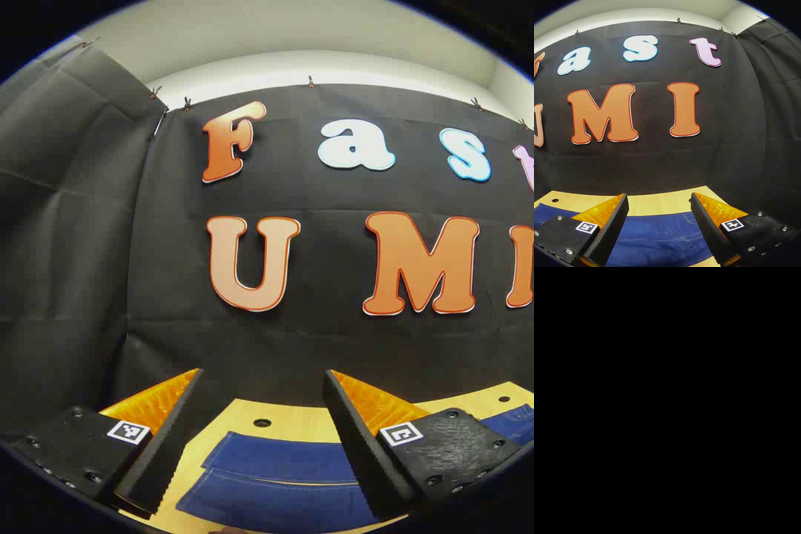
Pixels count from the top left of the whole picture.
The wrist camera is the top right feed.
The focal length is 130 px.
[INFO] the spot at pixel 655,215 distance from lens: 43cm
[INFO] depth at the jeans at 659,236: 29cm
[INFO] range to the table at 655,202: 55cm
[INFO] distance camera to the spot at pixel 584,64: 49cm
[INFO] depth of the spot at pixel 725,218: 8cm
